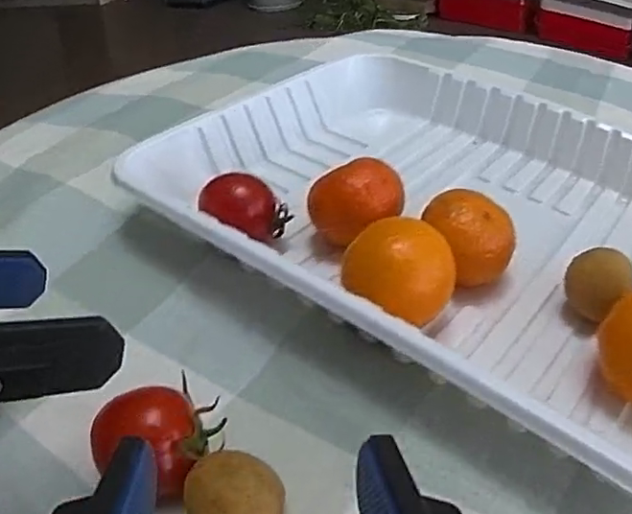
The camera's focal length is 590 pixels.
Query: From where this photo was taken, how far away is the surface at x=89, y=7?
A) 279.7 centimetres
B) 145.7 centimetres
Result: A
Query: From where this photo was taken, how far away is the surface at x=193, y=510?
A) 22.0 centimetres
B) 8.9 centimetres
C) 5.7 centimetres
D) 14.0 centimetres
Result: D
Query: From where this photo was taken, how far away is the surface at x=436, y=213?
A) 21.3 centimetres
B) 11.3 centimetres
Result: A
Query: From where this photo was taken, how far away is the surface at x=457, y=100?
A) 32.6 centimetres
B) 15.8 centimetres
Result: A
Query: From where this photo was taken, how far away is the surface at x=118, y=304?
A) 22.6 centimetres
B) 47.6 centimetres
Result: A
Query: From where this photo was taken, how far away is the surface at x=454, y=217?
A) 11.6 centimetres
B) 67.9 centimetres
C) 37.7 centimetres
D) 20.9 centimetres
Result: D
